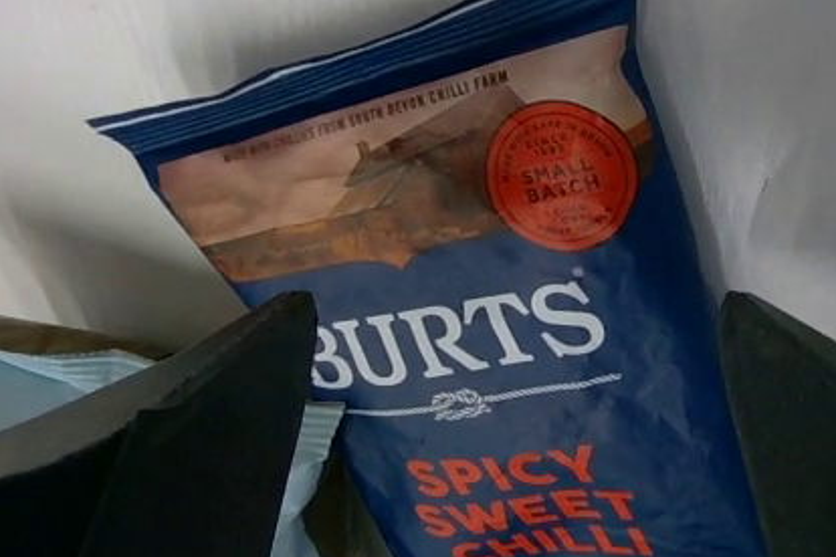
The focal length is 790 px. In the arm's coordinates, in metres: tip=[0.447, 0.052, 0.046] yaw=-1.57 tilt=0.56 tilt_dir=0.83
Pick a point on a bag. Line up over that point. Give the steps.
Bag: pixel (459, 180)
Where the gripper would land: (544, 264)
Offset right in the picture ≈ -0.019 m
Offset up in the picture ≈ 0.015 m
Picture right, in the arm's axes = (cos(yaw), sin(yaw)) = (cos(-1.57), sin(-1.57)) = (0.001, -1.000)
Picture up, in the arm's axes = (-sin(yaw), cos(yaw)) = (1.000, 0.001)
Move = offset right × picture right + offset up × picture up = -0.019 × (0.001, -1.000) + 0.015 × (1.000, 0.001) = (0.015, 0.019) m
New position = tip + move = (0.447, 0.052) + (0.015, 0.019) = (0.462, 0.071) m
Distance to move = √(0.015² + 0.019²) = 0.024 m
Lined up before the move (within 0.02 m)? 0.024 ≥ 0.02, so no
